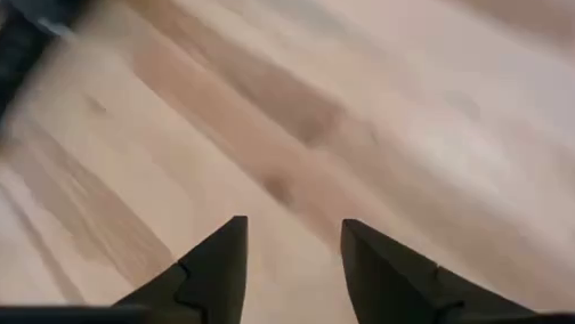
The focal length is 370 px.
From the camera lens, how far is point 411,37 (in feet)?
0.835

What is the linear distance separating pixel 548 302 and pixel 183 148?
259mm

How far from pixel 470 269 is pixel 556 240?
0.153ft

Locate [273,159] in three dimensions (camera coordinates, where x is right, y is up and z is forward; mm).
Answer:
(-11, 2, 273)

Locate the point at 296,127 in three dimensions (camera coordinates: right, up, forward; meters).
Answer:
(0.006, 0.025, 0.271)

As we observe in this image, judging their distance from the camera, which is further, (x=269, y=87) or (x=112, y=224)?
(x=112, y=224)

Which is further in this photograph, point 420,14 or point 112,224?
point 112,224

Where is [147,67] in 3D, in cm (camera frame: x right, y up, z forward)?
(-12.4, 8.3, 32.2)

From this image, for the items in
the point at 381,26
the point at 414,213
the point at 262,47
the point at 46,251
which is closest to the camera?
the point at 414,213

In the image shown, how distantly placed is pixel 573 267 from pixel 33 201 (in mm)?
425

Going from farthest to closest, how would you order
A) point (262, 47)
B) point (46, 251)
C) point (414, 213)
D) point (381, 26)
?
point (46, 251), point (262, 47), point (381, 26), point (414, 213)

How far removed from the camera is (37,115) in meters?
0.359

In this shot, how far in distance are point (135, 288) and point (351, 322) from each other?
17.5 cm

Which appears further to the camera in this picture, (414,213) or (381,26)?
(381,26)

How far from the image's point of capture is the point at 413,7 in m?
0.257

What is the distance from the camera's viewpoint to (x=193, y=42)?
31.0cm

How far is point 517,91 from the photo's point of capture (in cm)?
23.1

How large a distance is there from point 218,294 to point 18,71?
40.3cm

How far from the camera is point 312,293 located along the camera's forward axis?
250mm

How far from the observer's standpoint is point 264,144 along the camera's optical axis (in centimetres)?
27.7

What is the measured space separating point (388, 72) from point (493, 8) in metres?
0.072

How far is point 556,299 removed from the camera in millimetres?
210

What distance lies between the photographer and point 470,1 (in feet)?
0.808
